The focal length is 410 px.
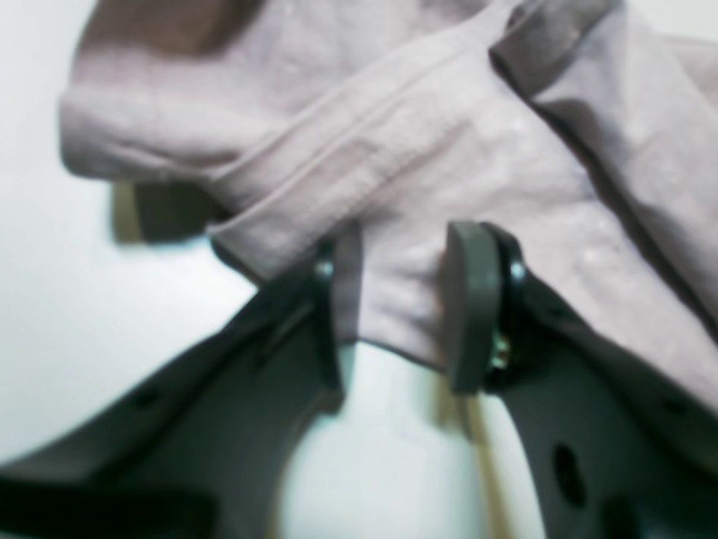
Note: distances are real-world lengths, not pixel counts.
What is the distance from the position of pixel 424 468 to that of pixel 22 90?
162 millimetres

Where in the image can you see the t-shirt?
(520, 150)

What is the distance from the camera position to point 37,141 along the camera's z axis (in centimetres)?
12.6

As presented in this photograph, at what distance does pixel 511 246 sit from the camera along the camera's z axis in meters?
0.090

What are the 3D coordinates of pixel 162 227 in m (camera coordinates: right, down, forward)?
(-0.056, -0.012, 0.126)

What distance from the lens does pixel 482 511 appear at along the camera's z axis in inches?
4.78

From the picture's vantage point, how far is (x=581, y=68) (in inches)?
5.19

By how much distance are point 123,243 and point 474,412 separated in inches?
4.58

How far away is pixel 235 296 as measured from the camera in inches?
4.89

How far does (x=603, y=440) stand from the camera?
5.9 cm

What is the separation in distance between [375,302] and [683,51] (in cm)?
17.8

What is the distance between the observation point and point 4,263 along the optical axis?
11.9 centimetres

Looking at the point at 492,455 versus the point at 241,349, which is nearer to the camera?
the point at 241,349

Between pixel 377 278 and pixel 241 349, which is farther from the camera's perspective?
pixel 377 278

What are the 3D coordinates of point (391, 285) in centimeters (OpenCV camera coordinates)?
(1.0, 0.5, 11.9)

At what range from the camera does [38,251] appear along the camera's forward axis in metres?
0.121

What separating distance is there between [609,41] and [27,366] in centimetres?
20.2
